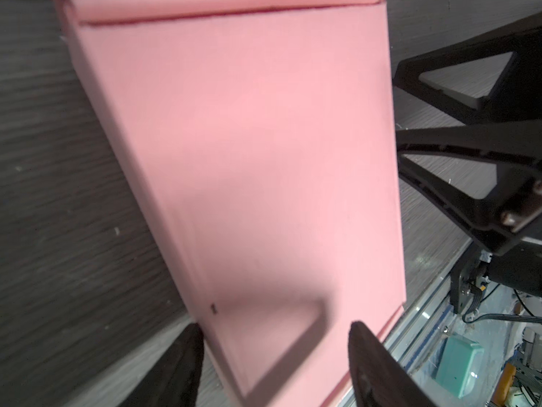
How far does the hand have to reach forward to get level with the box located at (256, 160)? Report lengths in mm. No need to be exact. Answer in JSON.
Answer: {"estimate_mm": 8}
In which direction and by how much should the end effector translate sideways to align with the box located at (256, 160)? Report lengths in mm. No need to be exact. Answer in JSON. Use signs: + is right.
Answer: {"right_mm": -4}
